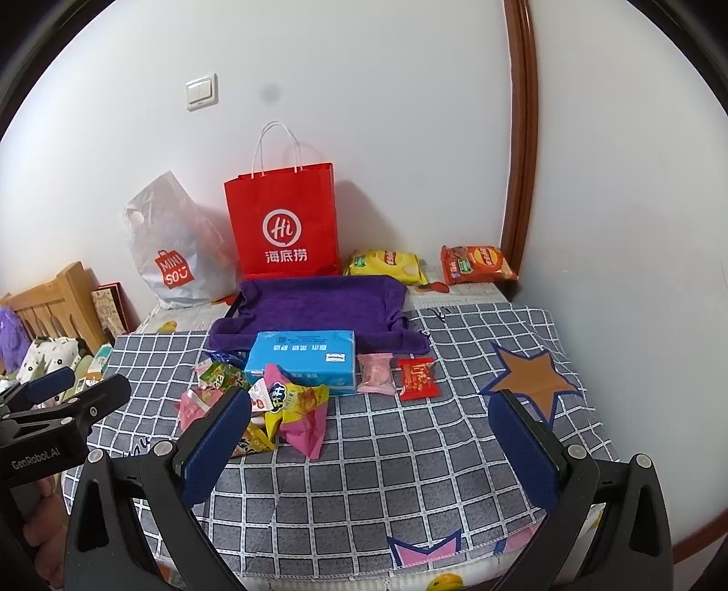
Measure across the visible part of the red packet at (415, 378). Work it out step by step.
Physical size ≈ 4.9 cm
Opposite edges: (401, 379), (434, 377)
Size in pixels = √((434 - 401)² + (379 - 377)²) = 33 px
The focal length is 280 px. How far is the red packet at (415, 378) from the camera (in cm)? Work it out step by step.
Depth = focal length · physical size / size in pixels = 280 · 4.9 / 33 = 41.6 cm
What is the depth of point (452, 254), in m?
0.678
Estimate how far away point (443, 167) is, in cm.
61.3
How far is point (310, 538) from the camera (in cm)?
22.1
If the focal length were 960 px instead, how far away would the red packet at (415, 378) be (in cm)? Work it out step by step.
Depth = focal length · physical size / size in pixels = 960 · 4.9 / 33 = 142.5 cm
